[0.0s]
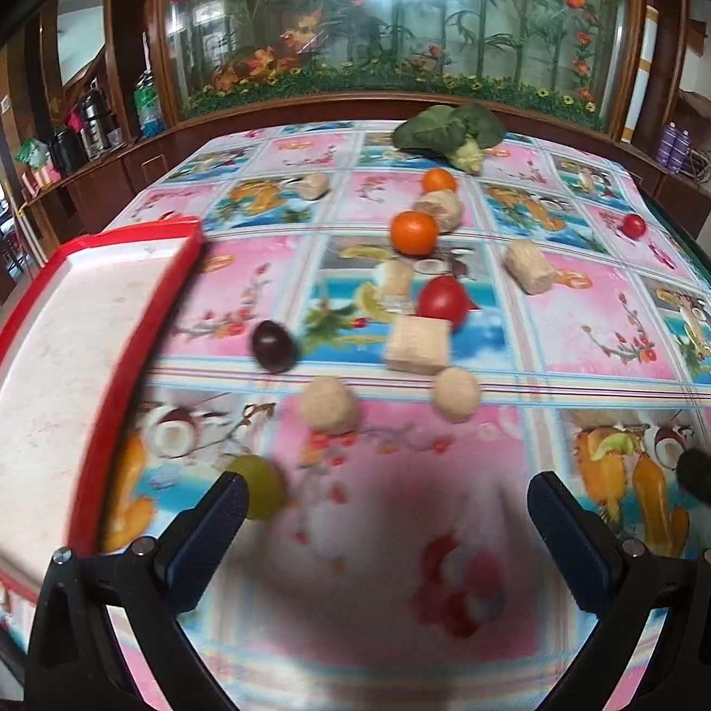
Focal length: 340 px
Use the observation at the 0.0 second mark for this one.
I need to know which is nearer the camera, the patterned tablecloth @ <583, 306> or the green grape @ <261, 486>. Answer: the green grape
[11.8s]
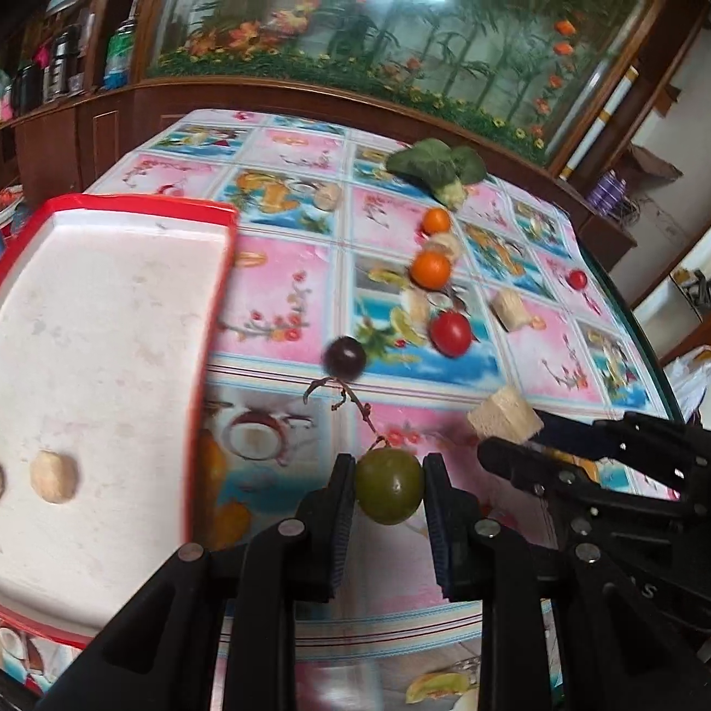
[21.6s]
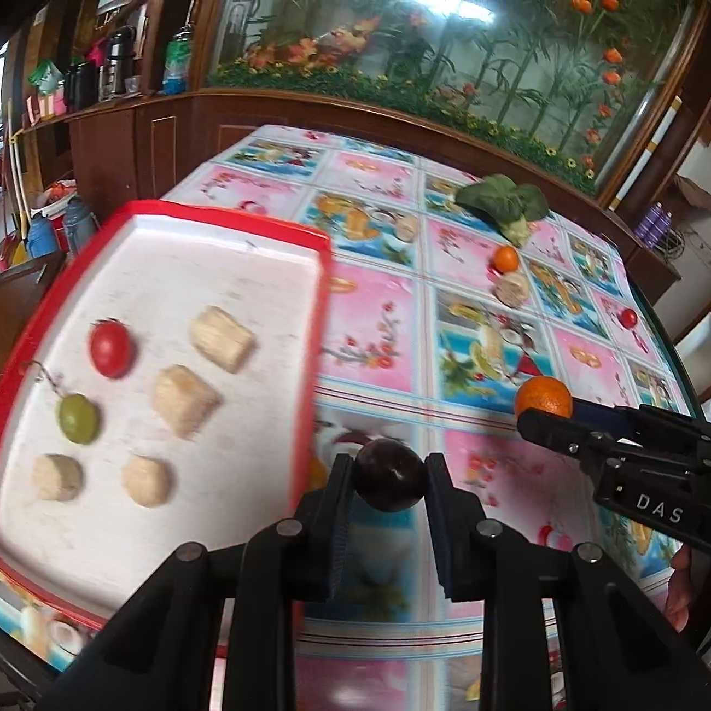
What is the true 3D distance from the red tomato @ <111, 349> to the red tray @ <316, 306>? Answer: 14.3 cm
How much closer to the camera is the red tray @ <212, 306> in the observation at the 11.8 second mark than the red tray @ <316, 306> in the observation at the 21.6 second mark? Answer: 6.5 cm
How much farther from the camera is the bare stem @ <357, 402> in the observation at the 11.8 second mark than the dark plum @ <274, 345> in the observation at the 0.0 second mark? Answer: 4.2 cm
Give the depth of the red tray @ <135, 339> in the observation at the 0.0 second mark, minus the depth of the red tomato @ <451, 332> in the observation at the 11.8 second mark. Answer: -8.7 cm
